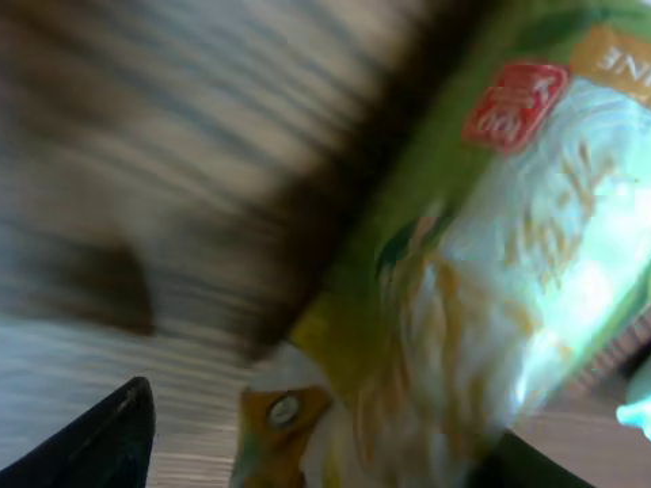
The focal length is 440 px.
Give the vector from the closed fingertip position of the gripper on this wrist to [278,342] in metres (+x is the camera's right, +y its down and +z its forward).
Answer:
(-0.004, -0.006, 0.032)

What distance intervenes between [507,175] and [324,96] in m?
0.044

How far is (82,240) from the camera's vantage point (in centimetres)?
8.7

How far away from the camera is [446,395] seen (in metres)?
0.071

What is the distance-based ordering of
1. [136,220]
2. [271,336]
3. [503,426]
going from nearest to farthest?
[503,426] < [136,220] < [271,336]

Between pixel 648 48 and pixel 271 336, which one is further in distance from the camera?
pixel 271 336

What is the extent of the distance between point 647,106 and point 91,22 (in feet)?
0.301

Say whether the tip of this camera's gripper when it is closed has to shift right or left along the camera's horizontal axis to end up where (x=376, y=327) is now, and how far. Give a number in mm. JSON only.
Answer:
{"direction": "right", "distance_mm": 19}

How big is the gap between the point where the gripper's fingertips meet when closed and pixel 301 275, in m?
0.036

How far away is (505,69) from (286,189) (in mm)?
51

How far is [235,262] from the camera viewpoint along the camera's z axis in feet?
0.352

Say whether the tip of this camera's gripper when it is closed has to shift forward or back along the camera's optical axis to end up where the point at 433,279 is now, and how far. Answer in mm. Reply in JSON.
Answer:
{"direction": "back", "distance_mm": 19}

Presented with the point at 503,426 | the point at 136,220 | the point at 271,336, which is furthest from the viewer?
the point at 271,336

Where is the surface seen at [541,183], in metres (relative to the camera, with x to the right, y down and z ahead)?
(0.034, -0.010, 0.073)

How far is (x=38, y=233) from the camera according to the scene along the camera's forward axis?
0.270ft

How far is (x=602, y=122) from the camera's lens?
0.073 metres

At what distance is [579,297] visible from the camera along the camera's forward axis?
7.2 centimetres

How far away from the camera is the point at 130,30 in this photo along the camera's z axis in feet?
0.246

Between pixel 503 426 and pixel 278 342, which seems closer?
pixel 503 426

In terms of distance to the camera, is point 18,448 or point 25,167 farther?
point 18,448

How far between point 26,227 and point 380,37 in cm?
8.4

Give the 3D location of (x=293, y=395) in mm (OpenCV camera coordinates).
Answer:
(-7, 32, 94)

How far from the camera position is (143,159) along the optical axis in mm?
86

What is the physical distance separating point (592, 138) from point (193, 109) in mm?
70

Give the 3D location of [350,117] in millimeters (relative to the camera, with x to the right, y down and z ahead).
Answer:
(6, -30, 104)

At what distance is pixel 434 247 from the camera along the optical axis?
0.078m

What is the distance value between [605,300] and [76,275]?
0.324 ft
